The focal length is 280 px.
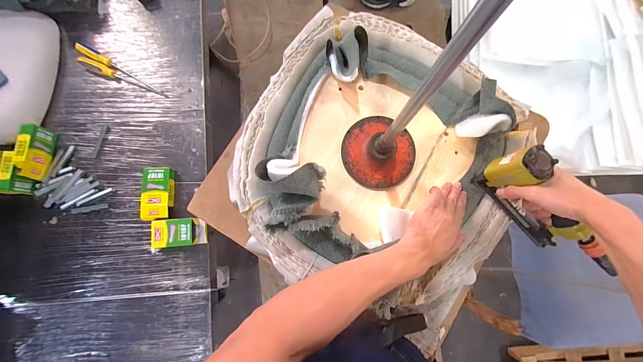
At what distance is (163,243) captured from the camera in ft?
2.55

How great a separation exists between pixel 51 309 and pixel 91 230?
229 mm

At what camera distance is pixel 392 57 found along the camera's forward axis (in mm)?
586

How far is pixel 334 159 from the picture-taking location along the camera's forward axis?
55.3cm

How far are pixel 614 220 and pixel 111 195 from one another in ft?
3.51

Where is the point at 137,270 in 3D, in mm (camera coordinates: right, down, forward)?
(-516, 252, 775)

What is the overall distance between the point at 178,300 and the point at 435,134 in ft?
2.62

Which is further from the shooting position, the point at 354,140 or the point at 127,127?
the point at 127,127

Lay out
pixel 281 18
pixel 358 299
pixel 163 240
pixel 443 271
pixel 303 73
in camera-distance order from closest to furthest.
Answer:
pixel 358 299 < pixel 443 271 < pixel 303 73 < pixel 163 240 < pixel 281 18

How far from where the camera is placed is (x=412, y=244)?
43.7 cm

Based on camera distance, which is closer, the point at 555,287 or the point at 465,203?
the point at 465,203

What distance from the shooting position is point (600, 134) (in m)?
1.32

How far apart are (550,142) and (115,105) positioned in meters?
1.73

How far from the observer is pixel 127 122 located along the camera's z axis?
0.83 metres

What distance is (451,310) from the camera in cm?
55.8

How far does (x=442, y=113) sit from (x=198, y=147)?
26.82 inches

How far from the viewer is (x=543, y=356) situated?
139.8 cm

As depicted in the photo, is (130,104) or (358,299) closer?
(358,299)

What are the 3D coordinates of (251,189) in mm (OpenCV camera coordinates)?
(-137, 16, 542)

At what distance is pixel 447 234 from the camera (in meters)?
0.46

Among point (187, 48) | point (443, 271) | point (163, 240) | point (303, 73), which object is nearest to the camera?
point (443, 271)

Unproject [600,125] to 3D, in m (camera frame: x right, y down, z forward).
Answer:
(1.326, -0.263, 1.314)

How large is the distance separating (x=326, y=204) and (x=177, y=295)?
0.56 meters
